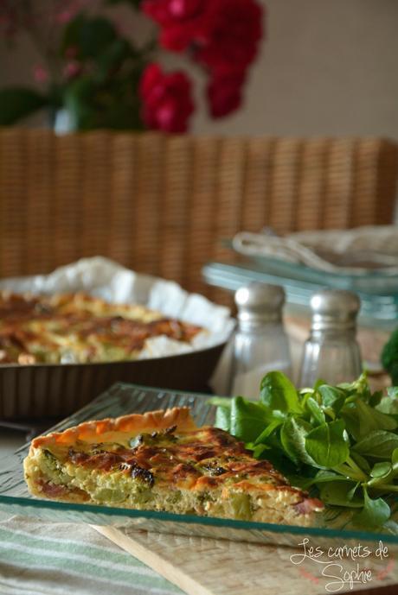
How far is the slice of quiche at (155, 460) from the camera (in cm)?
100.6
